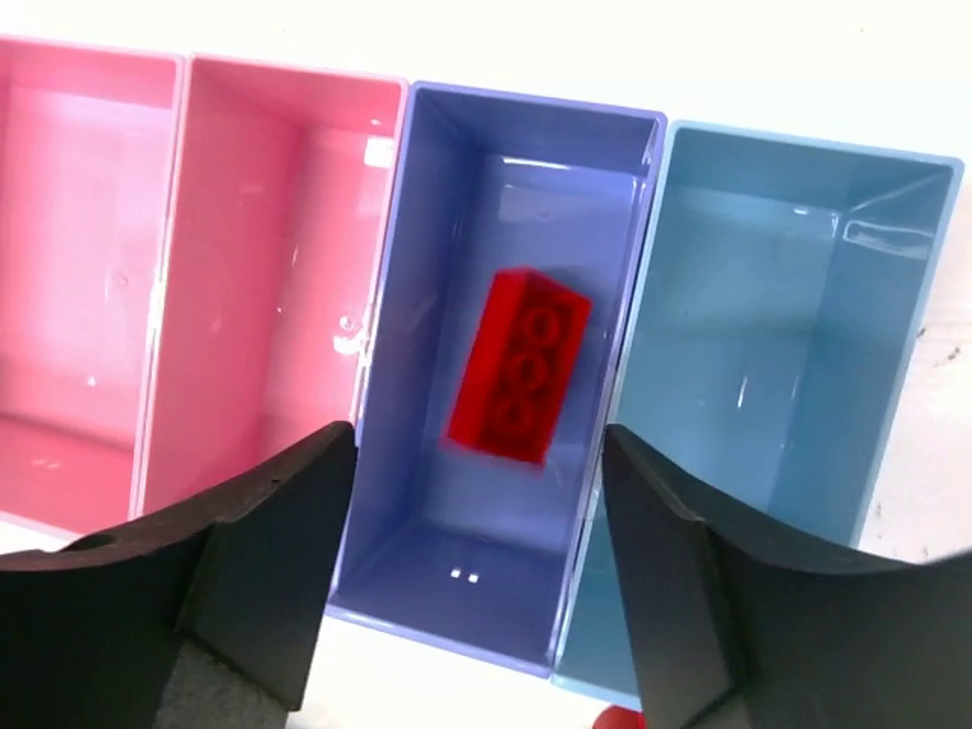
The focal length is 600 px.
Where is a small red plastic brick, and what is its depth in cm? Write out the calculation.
Location: (535, 319)
Endpoints: (493, 453), (547, 276)
Span in pixels = sqrt((547 - 493)**2 + (453 - 276)**2) = 185 px
Physical span ~ 6.6 cm
Depth = focal length * physical span / span in pixels = 600 * 6.6 / 185 = 21.4 cm
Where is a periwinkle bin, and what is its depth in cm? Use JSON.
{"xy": [457, 562], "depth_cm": 22.9}
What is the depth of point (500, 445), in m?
0.21
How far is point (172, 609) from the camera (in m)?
0.07
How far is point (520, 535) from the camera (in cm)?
24.8
